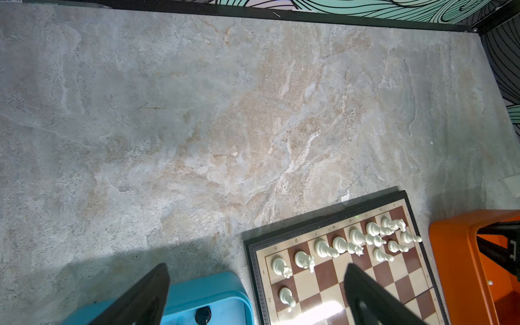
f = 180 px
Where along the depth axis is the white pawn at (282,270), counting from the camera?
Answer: About 0.213 m.
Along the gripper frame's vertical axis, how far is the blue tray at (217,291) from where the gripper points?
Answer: Down 0.096 m.
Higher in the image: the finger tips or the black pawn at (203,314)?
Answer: The finger tips.
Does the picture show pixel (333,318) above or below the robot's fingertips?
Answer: Below.
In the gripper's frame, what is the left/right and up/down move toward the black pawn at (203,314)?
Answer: Left 0.058 m; down 0.142 m.
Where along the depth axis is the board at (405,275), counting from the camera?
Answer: About 0.282 m.
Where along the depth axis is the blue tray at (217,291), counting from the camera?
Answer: About 0.181 m.
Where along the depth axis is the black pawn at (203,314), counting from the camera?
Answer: About 0.205 m.
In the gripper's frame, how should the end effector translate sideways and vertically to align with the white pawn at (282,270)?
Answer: Right 0.032 m; down 0.108 m.
